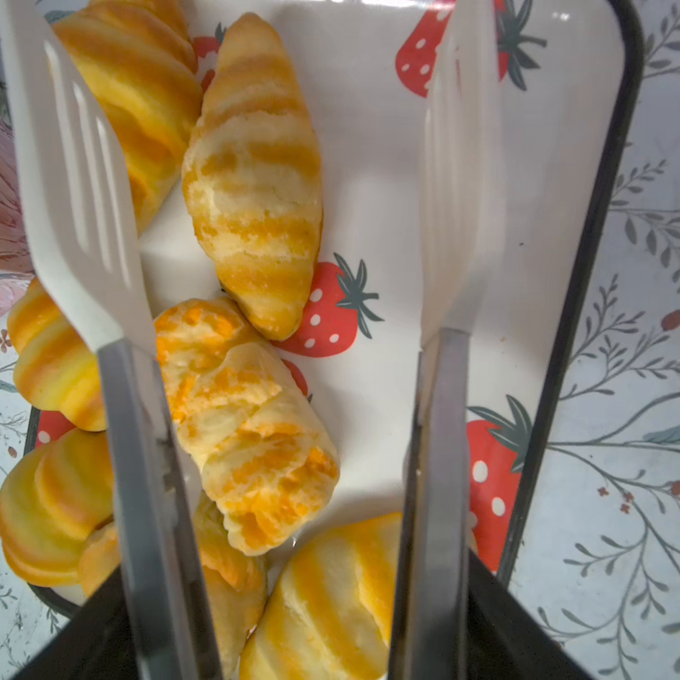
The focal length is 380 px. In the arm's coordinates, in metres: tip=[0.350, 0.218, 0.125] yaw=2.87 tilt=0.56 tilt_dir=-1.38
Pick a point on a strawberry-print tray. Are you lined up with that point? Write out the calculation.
Strawberry-print tray: pixel (361, 48)
Spot straight below the gripper: (353, 441)
Gap right in the image ~ 0.006 m
Gap up in the image ~ 0.187 m
Image right, in the arm's axes = (cos(yaw), sin(yaw)) = (cos(2.87), sin(2.87)) = (-0.963, 0.268)
Image up, in the arm's axes = (-sin(yaw), cos(yaw)) = (-0.268, -0.963)
Move = gap right * image right + gap up * image up = 0.006 * (-0.963, 0.268) + 0.187 * (-0.268, -0.963) = (-0.056, -0.178) m
Target = tip + move = (0.350, 0.218) + (-0.056, -0.178) = (0.294, 0.040) m
Distance to move = sqrt((-0.056)**2 + (-0.178)**2) = 0.187 m
Lined up (within 0.02 m)? 0.187 >= 0.02, so no
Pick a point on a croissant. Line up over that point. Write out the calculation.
Croissant: pixel (251, 166)
Spot straight below the gripper: (353, 441)
Gap right in the image ~ -0.036 m
Gap up in the image ~ 0.118 m
Image right, in the arm's axes = (cos(yaw), sin(yaw)) = (cos(2.87), sin(2.87)) = (-0.963, 0.268)
Image up, in the arm's axes = (-sin(yaw), cos(yaw)) = (-0.268, -0.963)
Move = gap right * image right + gap up * image up = -0.036 * (-0.963, 0.268) + 0.118 * (-0.268, -0.963) = (0.003, -0.123) m
Target = tip + move = (0.350, 0.218) + (0.003, -0.123) = (0.353, 0.095) m
Distance to move = sqrt(0.003**2 + (-0.123)**2) = 0.123 m
Lined up already (within 0.02 m)? 0.123 >= 0.02, so no
